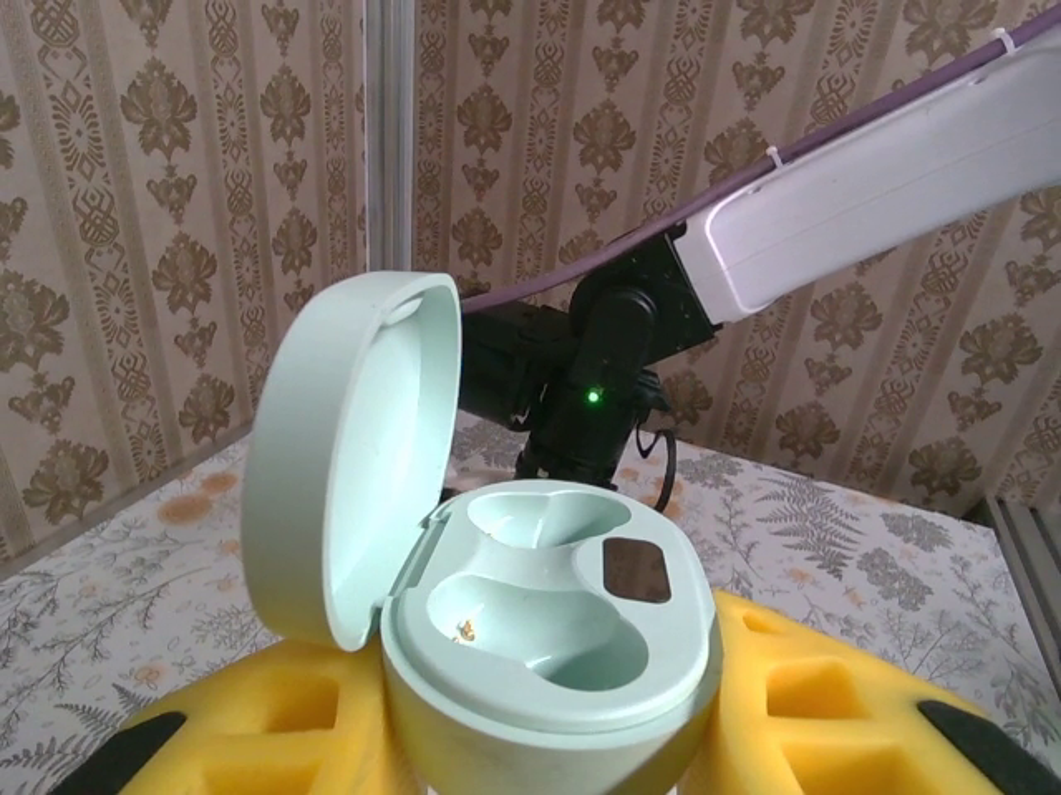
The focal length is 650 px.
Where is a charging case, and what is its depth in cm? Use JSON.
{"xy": [539, 611], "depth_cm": 7.8}
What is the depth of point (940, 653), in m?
0.474
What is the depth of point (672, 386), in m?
0.760
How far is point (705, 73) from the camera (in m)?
0.619
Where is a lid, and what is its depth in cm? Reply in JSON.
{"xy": [373, 497], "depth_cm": 8.9}
